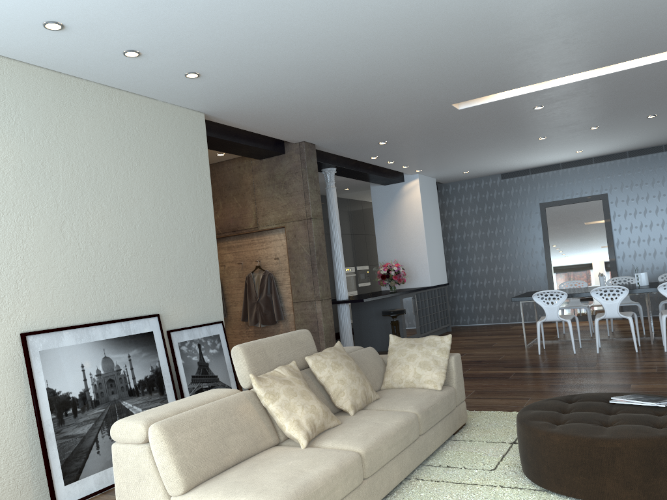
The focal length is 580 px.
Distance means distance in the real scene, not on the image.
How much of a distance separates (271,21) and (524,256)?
28.8 feet

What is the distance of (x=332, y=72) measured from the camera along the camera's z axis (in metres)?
4.85

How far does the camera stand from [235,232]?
7692 mm

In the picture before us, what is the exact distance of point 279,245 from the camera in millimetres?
7471

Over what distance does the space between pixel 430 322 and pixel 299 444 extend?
7345mm

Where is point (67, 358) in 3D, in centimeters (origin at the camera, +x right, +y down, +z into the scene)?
(-183, 75, 398)

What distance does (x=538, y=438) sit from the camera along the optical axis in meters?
3.12

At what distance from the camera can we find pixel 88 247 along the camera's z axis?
4.30m

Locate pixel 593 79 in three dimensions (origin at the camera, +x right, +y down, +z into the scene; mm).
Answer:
(2612, -1721, 5814)

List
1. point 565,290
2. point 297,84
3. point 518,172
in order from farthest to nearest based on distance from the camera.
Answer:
point 518,172 → point 565,290 → point 297,84

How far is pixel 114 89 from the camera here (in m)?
4.67

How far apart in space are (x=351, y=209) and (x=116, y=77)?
28.8 feet

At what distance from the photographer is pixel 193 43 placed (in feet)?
13.1

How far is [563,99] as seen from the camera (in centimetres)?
649

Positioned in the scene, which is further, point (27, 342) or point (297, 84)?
point (297, 84)

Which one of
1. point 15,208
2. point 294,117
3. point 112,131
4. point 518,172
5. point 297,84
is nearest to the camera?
point 15,208

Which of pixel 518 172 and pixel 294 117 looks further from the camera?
pixel 518 172

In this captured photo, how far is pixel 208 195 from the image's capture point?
18.1ft

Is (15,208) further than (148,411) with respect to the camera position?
Yes

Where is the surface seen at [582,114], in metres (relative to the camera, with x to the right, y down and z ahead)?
(3.13, -1.71, 7.26)

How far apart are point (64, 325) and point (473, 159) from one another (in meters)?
7.34

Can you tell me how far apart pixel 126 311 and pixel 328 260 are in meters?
7.48

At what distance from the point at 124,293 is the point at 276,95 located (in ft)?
7.27
